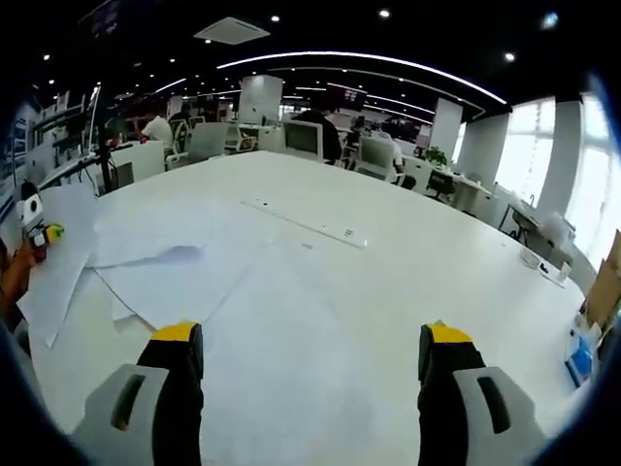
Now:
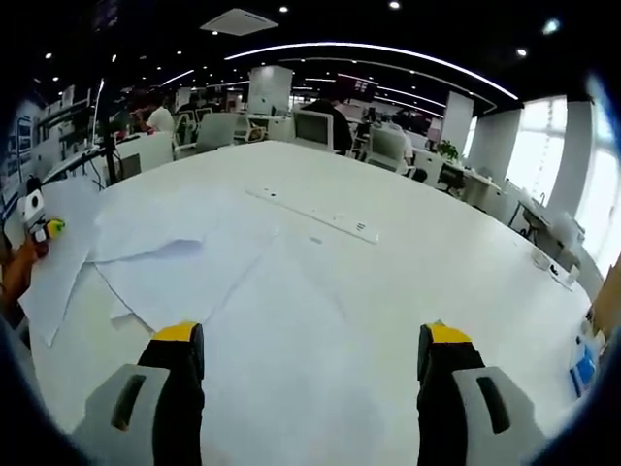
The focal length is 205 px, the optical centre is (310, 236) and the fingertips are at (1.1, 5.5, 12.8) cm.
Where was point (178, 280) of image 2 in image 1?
[177, 283]
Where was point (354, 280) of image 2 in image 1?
[344, 282]
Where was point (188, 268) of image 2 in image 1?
[187, 273]
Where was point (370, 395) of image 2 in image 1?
[367, 397]
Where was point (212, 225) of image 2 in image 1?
[207, 233]
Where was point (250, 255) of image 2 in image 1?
[246, 261]
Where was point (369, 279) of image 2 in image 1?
[358, 281]
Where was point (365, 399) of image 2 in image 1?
[362, 400]
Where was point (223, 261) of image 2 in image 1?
[220, 266]
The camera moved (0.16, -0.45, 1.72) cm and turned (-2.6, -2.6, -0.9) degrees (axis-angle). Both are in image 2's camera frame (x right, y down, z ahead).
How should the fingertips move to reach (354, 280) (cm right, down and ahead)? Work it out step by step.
In image 1: (344, 282)
Lens distortion: small
Without the rotation = (344, 282) rotated by (2.6, 2.6, 0.9) degrees = (353, 273)
Shift in y = 273 - 280 = -7 px, too small to triangulate
Depth ~ 25.9 cm
Right of the camera ~ 5.7 cm
Down from the camera ~ 5.8 cm
From the fingertips = (right, down, depth) - fingertips = (5.7, 5.8, 25.9) - (1.1, 5.5, 12.8) = (4.6, 0.3, 13.1) cm
Is that point where the fingertips would close? no
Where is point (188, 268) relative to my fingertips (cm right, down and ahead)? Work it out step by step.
In image 1: (187, 273)
Lens distortion: too large to triangulate
Depth ~ 23.0 cm
Right of the camera ~ -15.9 cm
Down from the camera ~ 4.2 cm
From the fingertips = (right, down, depth) - fingertips = (-15.9, 4.2, 23.0) - (1.1, 5.5, 12.8) = (-17.0, -1.3, 10.2) cm
Is that point where the fingertips would close? no
